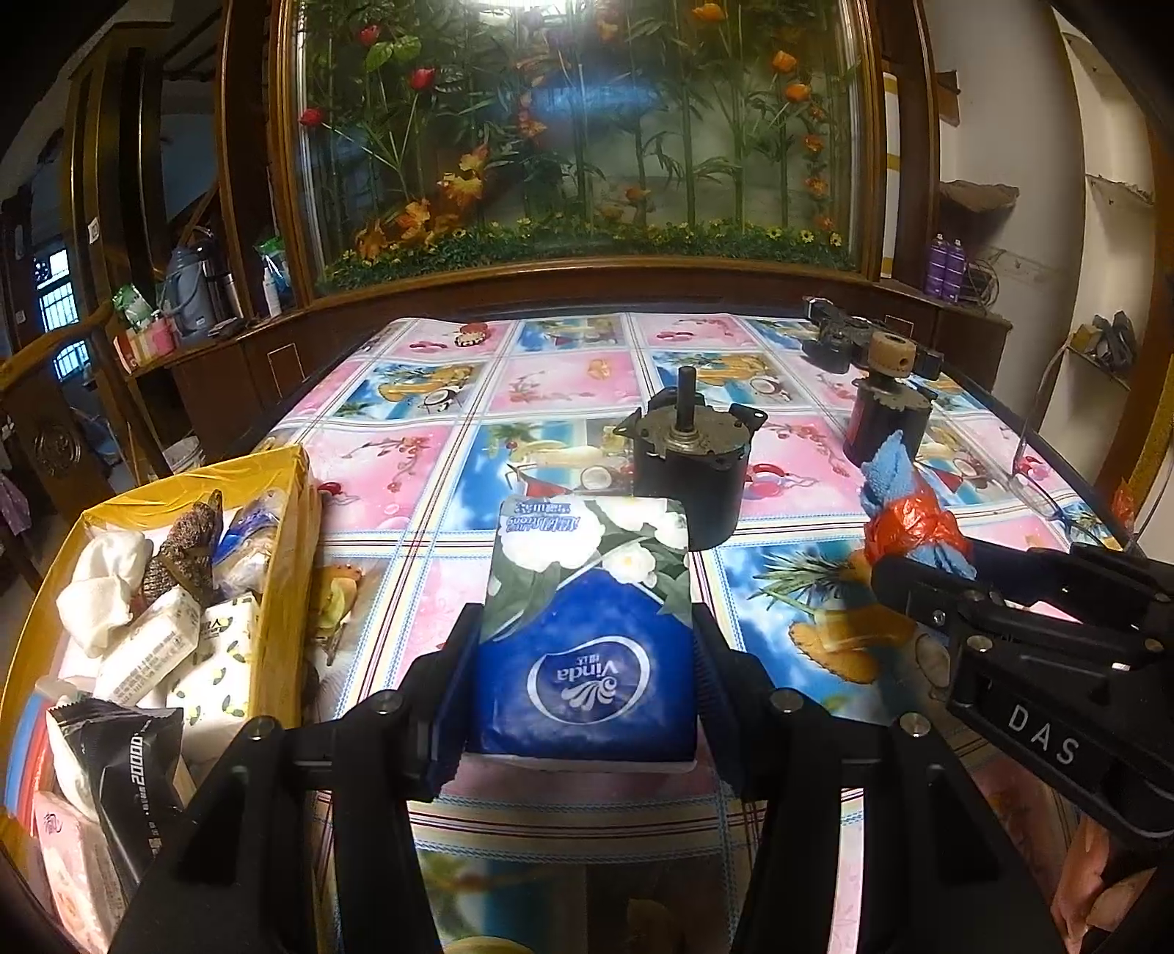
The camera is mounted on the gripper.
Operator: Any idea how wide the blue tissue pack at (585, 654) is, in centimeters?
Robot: 5.0 centimeters wide.
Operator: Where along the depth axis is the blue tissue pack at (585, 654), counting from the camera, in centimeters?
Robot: The camera is 9.8 centimeters from the blue tissue pack at (585, 654).
